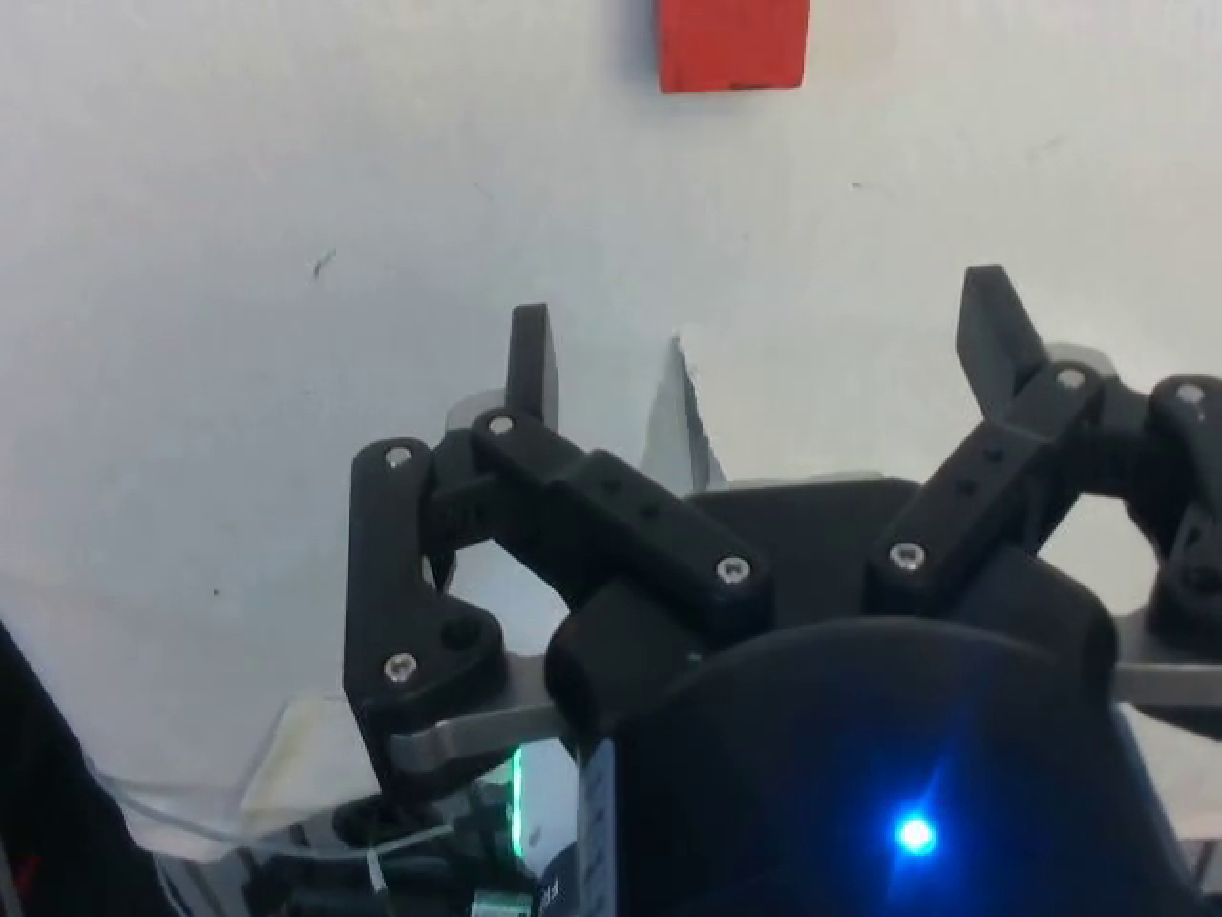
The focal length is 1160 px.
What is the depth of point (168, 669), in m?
0.66
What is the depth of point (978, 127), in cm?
46.0
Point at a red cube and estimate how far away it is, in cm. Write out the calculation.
Position in the image: (732, 44)
Opposite edges: (657, 46), (806, 46)
Span in pixels = 806 − 657 = 149 px
Actual span ≈ 5.0 cm
Distance = focal length × actual span ÷ span in pixels = 1160 × 5.0 ÷ 149 = 38.9 cm
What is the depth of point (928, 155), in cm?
46.6
